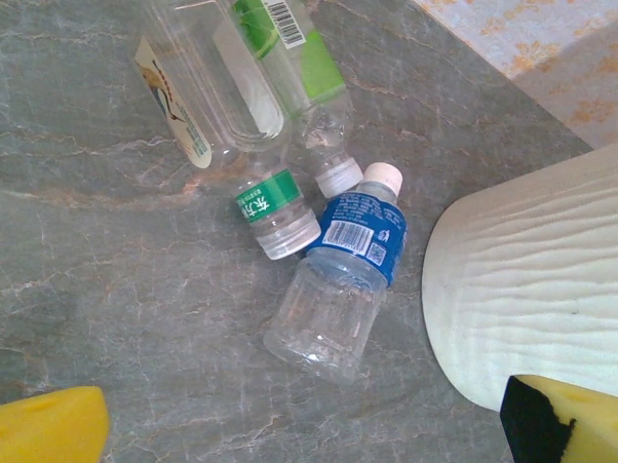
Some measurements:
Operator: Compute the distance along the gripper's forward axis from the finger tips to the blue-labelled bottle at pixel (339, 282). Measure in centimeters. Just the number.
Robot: 15.6
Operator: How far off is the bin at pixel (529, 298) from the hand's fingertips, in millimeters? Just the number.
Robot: 244
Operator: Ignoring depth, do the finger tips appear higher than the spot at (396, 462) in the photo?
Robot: yes
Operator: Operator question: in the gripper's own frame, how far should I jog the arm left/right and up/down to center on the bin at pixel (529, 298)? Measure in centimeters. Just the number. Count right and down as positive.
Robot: [15.7, 8.1]
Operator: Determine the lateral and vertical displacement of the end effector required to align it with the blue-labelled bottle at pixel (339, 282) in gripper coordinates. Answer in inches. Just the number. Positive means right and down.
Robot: [0.9, 2.4]
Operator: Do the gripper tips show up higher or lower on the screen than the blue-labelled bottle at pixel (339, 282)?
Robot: lower
